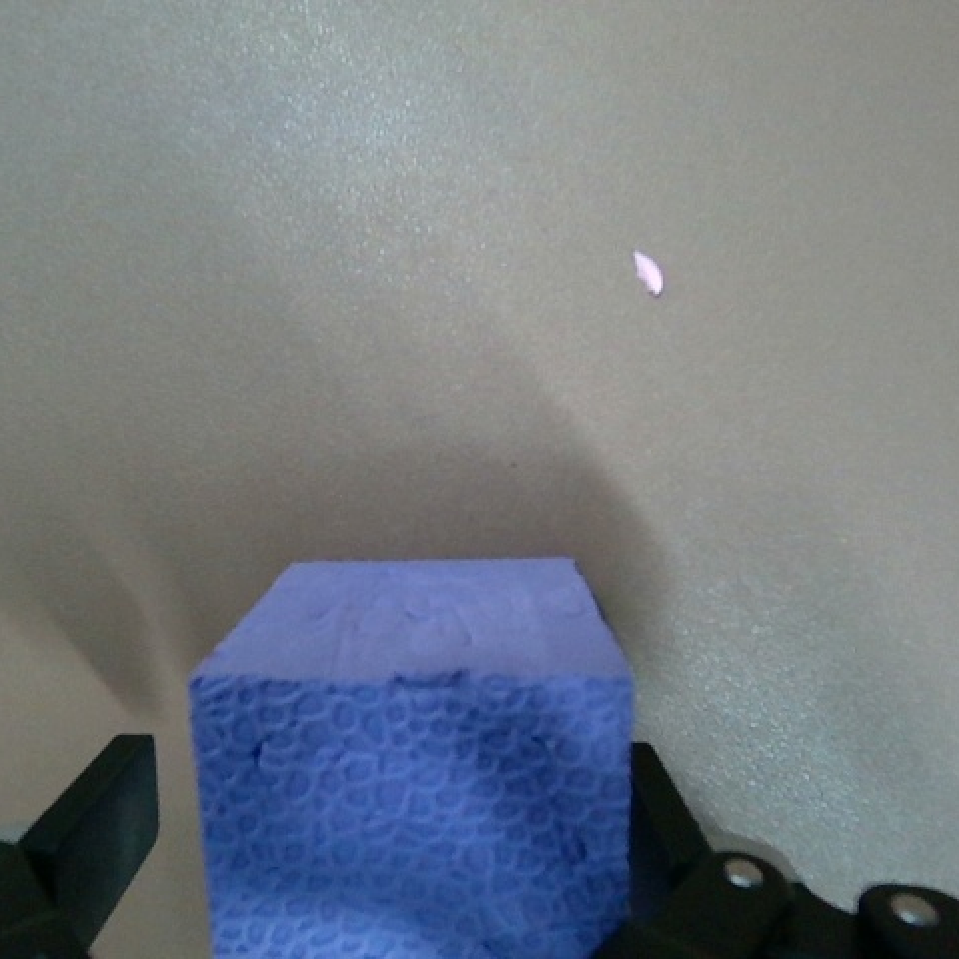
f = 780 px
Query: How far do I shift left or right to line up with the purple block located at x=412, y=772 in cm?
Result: right by 0.8 cm
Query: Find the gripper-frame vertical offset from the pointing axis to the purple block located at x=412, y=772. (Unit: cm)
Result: up by 3.0 cm
